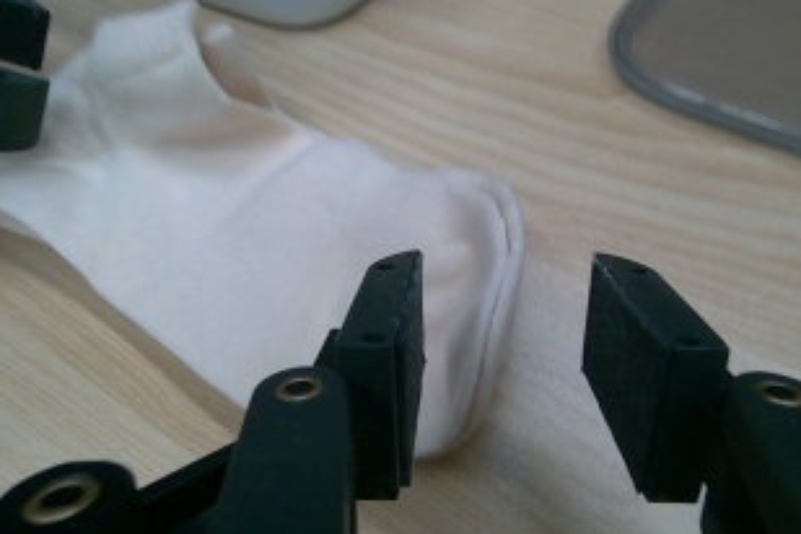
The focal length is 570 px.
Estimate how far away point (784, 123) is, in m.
0.182
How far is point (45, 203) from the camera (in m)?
0.163
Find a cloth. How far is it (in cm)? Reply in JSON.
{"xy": [221, 216], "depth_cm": 16.1}
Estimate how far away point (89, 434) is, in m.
0.136
